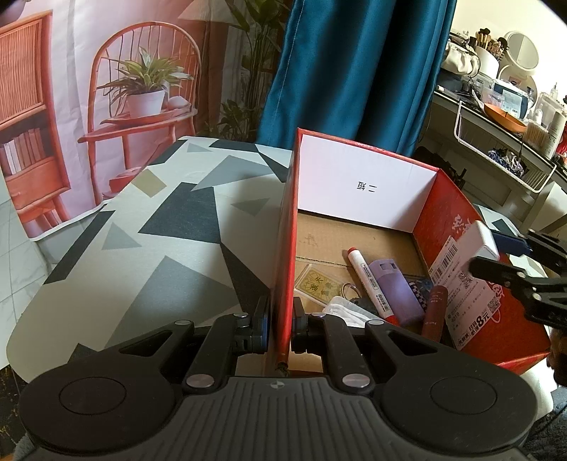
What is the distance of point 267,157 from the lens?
0.512 meters

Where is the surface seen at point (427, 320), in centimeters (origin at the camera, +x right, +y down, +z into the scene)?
(13.8, 7.4, 21.8)

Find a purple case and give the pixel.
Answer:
[398,293]

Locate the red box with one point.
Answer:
[285,227]

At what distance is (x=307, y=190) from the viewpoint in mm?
346

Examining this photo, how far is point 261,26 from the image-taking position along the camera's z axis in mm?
790

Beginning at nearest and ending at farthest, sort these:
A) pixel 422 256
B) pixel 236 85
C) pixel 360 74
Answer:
1. pixel 422 256
2. pixel 360 74
3. pixel 236 85

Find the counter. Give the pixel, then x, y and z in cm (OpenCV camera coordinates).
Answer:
(141, 227), at (-17.4, -1.8, 29.8)

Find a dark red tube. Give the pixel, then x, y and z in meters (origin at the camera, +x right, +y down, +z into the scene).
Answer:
(434,314), at (0.147, 0.070, 0.219)

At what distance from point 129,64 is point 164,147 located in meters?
0.329

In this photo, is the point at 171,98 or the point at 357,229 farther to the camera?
the point at 171,98

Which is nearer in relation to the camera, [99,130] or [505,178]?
[99,130]

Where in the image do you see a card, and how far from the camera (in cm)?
(317, 284), 28.5 cm

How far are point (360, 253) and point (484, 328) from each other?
166 mm

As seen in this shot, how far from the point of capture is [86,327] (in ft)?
0.602

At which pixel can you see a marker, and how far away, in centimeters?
[368,282], 27.2 centimeters

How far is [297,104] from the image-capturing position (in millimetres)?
503

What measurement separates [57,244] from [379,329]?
945 millimetres

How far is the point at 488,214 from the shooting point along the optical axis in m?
0.575

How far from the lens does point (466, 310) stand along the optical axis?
217 mm

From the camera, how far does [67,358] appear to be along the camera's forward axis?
15.6cm

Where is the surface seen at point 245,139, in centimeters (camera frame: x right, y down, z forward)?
(-15.8, -44.5, 108.7)

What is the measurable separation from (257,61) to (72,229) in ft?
3.057
